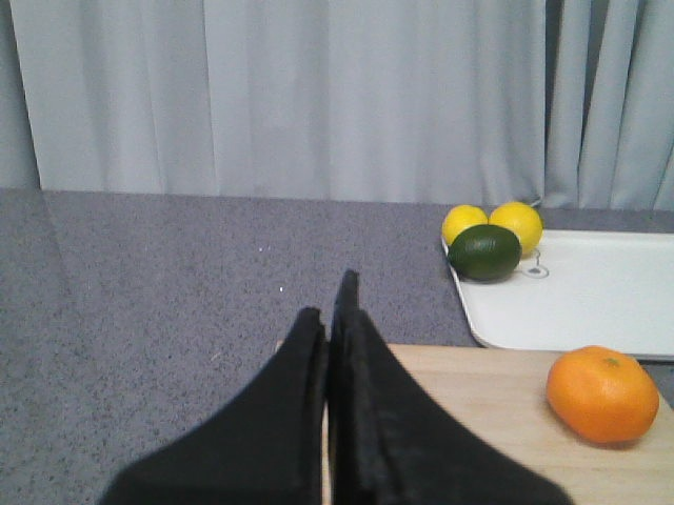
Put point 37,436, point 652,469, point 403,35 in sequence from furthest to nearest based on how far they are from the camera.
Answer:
point 403,35 > point 37,436 > point 652,469

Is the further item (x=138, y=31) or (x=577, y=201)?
(x=577, y=201)

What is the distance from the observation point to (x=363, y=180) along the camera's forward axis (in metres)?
0.819

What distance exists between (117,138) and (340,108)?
346 mm

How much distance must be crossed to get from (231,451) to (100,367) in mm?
467

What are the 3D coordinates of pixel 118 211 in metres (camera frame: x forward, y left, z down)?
(0.777, 0.328, -0.026)

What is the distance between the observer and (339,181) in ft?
2.688

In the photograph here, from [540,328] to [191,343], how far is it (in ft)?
1.155

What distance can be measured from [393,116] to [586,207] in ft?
1.138

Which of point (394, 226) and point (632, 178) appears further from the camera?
point (632, 178)

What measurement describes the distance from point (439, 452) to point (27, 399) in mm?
474

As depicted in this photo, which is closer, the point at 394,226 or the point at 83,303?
the point at 83,303

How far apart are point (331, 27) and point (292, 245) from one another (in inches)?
12.07

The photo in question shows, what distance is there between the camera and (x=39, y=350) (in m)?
0.491

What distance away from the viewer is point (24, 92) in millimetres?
770

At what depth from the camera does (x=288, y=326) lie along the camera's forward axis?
1.743 feet

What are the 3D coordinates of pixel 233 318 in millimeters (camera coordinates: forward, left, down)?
(542, 110, 94)

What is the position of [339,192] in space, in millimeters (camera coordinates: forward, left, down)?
(828, -3, -60)

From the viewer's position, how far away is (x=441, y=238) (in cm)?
72.0

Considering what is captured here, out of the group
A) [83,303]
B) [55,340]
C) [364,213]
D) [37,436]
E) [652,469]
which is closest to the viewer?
[652,469]

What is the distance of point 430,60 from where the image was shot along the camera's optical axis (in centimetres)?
73.2

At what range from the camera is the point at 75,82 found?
760 millimetres

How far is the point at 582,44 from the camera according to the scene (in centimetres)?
71.4
